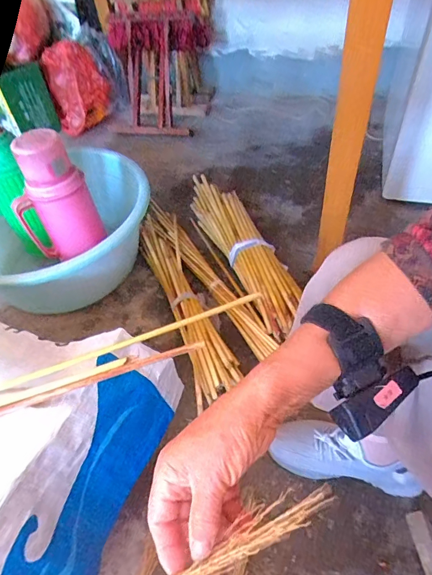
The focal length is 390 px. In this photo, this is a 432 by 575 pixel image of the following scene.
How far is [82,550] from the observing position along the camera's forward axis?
1.579ft

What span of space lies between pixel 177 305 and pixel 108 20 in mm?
1095

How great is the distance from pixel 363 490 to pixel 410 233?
47.1 cm

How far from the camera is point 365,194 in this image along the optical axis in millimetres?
1086

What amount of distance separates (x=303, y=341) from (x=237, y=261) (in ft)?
1.948

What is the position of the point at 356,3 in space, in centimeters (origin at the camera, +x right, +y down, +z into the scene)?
(23.7, -48.0, 66.0)

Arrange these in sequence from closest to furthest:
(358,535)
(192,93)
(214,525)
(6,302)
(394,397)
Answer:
(214,525) → (394,397) → (358,535) → (6,302) → (192,93)

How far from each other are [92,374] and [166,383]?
0.468 ft

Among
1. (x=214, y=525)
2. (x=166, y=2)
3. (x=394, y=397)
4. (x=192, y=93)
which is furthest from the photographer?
(x=192, y=93)

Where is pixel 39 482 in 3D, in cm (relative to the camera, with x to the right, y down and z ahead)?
(-19.0, 21.0, 42.0)

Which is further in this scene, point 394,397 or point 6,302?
point 6,302

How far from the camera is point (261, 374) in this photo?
284mm

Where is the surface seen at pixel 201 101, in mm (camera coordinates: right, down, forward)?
(-52, -693, 1452)

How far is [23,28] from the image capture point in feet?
4.146

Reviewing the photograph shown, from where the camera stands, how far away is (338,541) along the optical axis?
572mm

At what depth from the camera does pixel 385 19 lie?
2.315 ft

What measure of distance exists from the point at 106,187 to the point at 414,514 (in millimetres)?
940

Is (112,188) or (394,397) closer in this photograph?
(394,397)

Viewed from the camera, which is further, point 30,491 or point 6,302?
point 6,302

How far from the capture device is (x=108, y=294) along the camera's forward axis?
0.935m

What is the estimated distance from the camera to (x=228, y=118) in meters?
1.336

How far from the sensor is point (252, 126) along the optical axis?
4.209 feet

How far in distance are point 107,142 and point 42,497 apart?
3.914 ft
